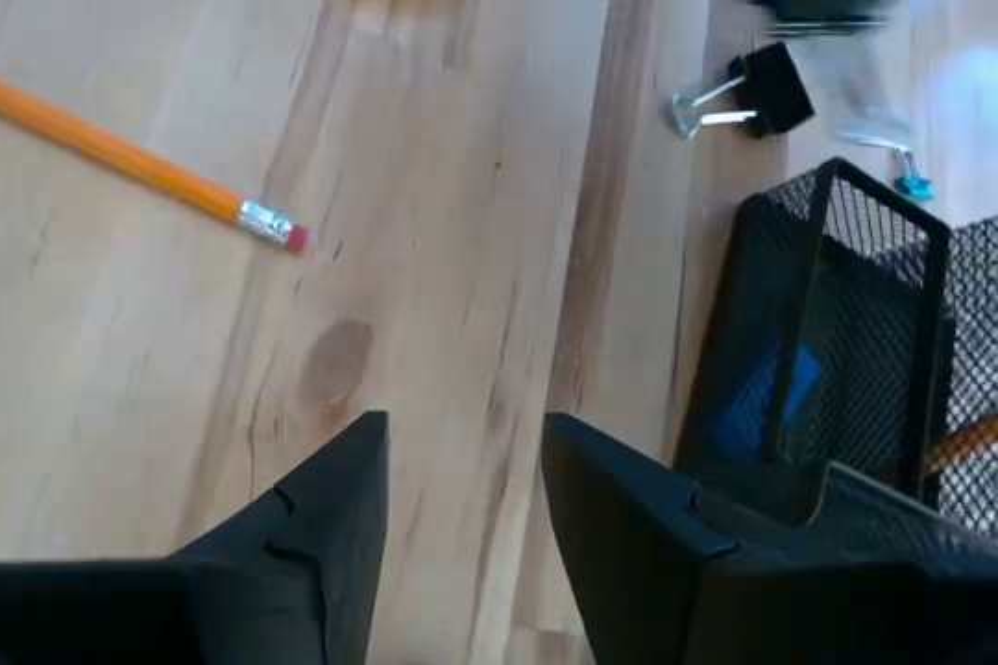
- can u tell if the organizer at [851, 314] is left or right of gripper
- right
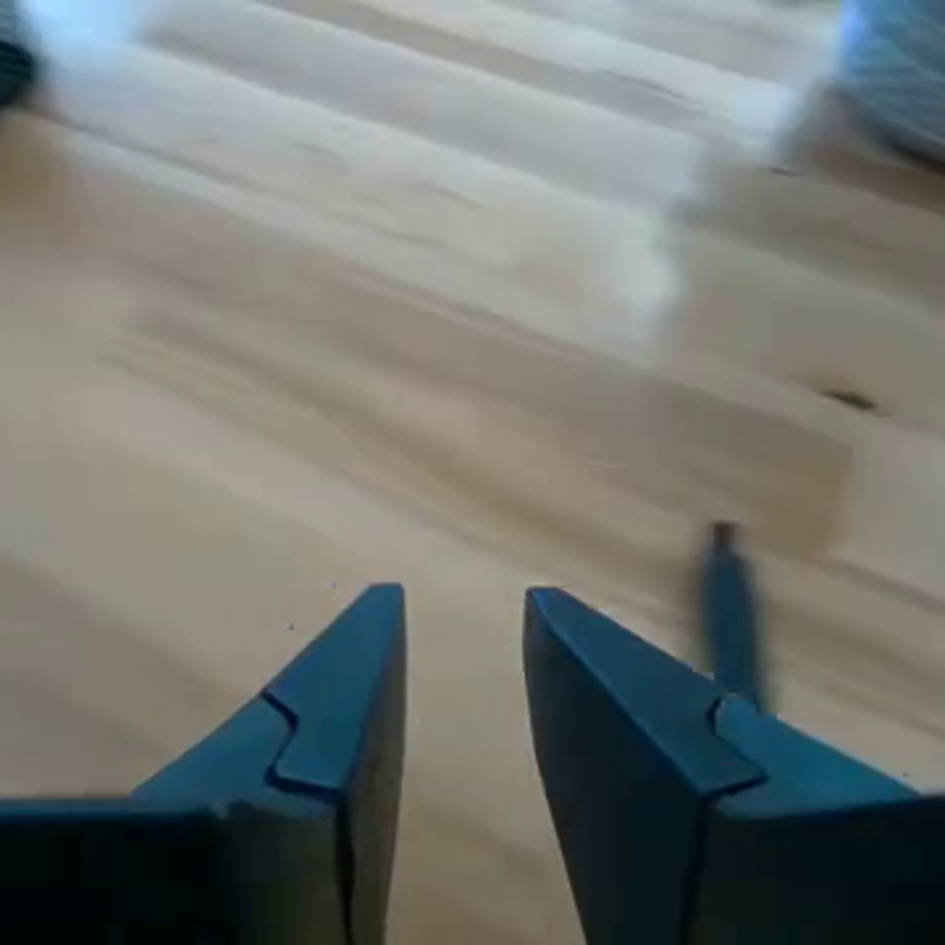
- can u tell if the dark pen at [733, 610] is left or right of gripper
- right
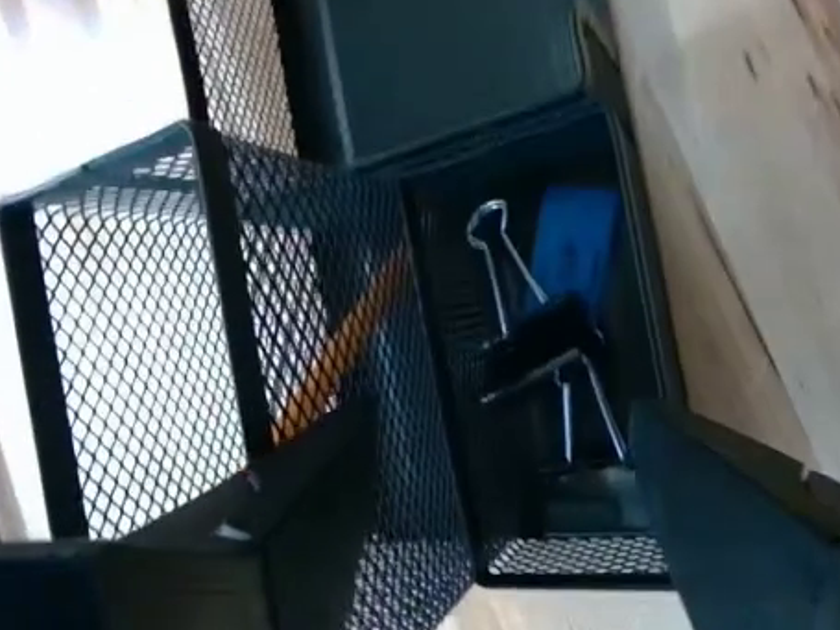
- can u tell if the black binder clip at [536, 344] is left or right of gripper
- right
